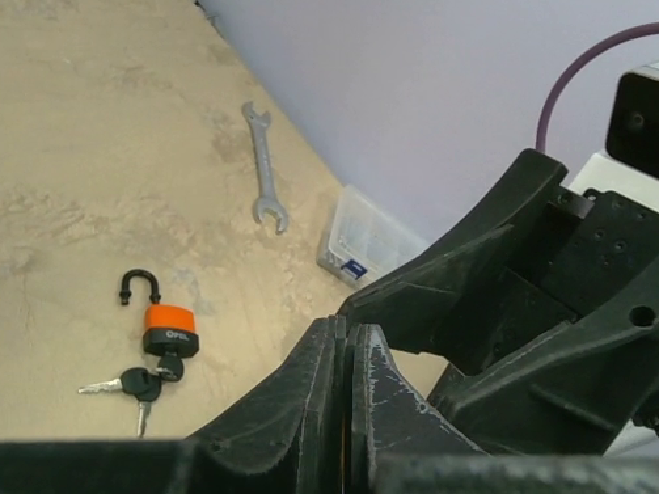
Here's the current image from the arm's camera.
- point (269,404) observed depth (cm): 8.9
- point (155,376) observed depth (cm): 48.5
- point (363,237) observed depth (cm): 74.2
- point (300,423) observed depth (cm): 8.1
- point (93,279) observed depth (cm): 51.1
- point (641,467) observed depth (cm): 3.2
